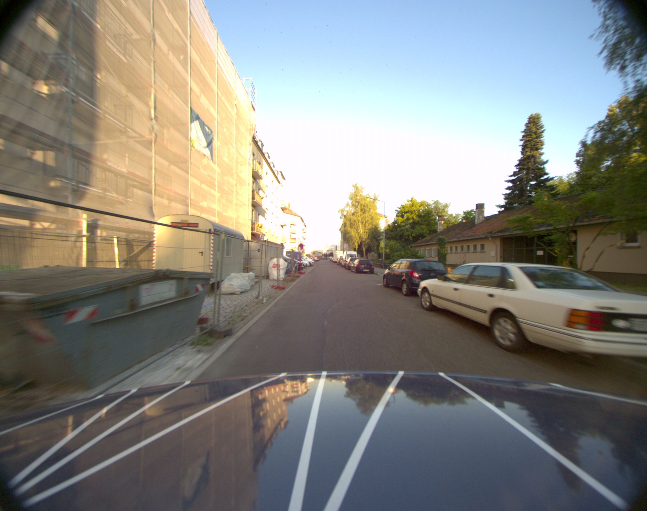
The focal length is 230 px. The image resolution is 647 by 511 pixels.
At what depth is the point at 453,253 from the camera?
26.6m

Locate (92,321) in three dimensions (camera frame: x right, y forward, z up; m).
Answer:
(-2.64, 2.59, -0.72)

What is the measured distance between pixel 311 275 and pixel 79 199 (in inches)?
592

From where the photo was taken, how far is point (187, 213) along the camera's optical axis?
1421 centimetres

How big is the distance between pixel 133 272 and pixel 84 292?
30.6 ft

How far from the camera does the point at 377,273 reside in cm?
2056

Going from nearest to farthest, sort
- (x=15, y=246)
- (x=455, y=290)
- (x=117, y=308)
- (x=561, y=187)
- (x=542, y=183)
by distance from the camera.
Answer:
1. (x=117, y=308)
2. (x=455, y=290)
3. (x=15, y=246)
4. (x=542, y=183)
5. (x=561, y=187)

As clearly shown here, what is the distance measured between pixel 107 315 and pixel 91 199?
6.62 m

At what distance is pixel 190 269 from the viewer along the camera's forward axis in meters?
8.24

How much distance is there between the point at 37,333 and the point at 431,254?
1371 inches

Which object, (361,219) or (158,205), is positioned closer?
(158,205)

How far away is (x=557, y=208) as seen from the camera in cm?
1101

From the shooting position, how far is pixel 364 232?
44.9m

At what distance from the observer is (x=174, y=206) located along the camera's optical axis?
42.6 feet

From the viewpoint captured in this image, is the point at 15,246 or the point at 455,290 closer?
the point at 455,290

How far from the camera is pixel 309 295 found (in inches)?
385

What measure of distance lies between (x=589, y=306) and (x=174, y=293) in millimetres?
6087

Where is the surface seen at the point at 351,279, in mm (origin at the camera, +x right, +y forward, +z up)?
(1891, 15838, -1509)

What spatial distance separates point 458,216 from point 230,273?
207 ft

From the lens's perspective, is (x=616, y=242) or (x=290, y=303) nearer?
(x=290, y=303)

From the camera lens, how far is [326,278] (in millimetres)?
16856

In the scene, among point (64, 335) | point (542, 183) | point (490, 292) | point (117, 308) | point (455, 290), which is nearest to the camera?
point (64, 335)

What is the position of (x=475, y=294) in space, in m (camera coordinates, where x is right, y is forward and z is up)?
(2.90, 4.39, -0.70)
